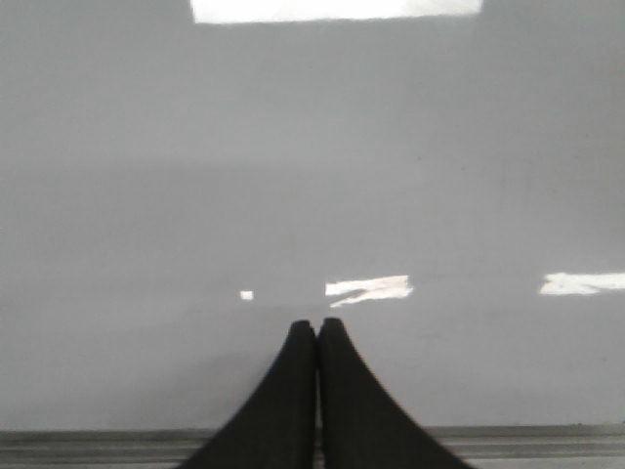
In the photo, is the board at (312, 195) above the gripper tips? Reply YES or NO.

YES

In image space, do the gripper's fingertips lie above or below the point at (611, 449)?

above

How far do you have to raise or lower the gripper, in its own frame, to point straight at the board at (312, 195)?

0.027m up

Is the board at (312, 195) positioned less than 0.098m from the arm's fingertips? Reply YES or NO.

YES

